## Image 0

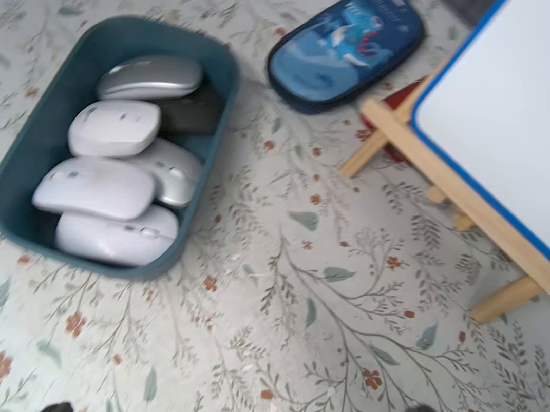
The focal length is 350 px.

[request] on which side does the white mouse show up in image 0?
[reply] left
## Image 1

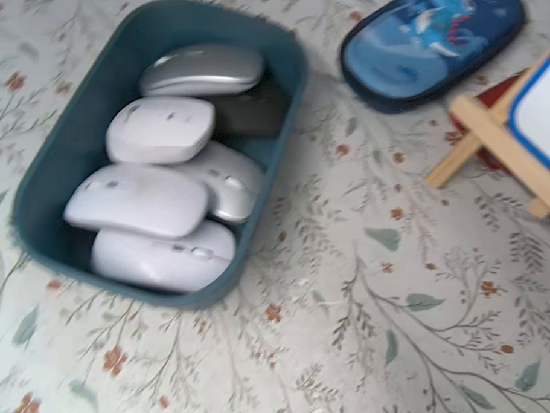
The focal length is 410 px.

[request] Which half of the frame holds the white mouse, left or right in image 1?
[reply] left
